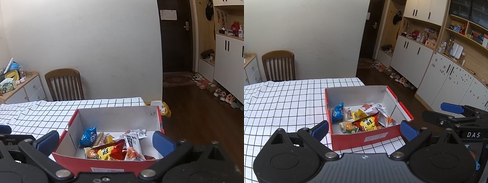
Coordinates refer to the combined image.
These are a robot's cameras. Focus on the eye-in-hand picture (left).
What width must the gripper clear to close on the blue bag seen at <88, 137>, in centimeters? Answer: 4.5 centimeters
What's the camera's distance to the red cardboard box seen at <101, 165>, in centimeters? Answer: 30.5 centimeters
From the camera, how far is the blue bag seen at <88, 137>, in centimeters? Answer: 46.3 centimeters
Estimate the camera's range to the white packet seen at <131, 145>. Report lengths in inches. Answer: 13.7 inches
